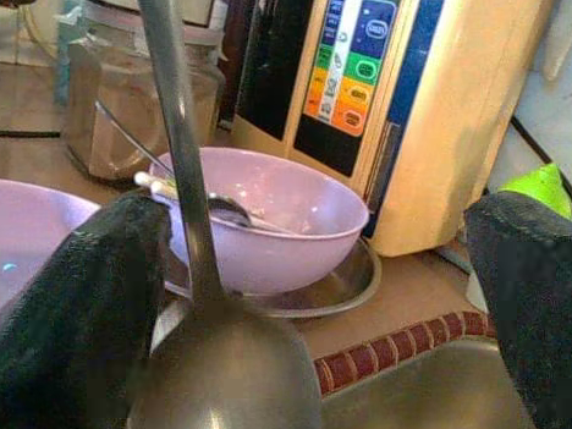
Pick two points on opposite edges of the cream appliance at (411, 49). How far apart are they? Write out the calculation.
True size: about 18.3 cm
Endpoints: (310, 11), (520, 91)
Size in pixels = sqrt((520 - 310)^2 + (91 - 11)^2) = 225 px
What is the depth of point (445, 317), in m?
0.34
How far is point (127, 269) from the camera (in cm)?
7.4
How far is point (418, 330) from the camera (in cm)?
32.3
